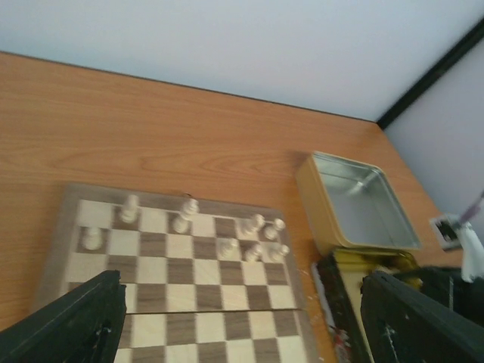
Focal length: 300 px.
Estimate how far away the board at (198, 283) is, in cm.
33.0
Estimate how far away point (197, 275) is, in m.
0.330
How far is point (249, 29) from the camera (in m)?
0.554
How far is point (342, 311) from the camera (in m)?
0.369
